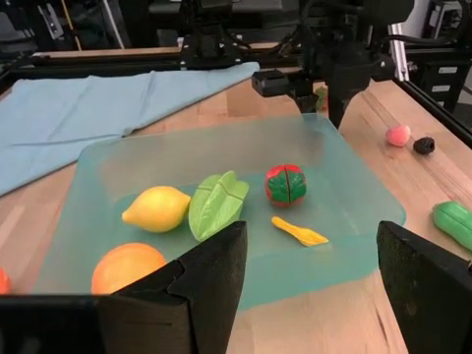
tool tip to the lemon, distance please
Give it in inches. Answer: 8.6
